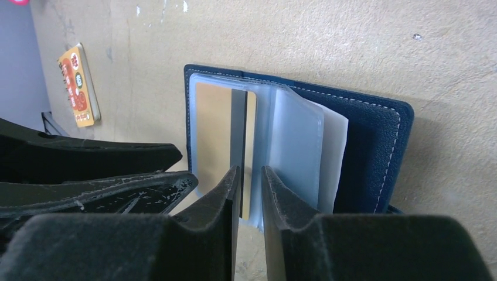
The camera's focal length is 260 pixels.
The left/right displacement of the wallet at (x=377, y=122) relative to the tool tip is 52 mm to the right.
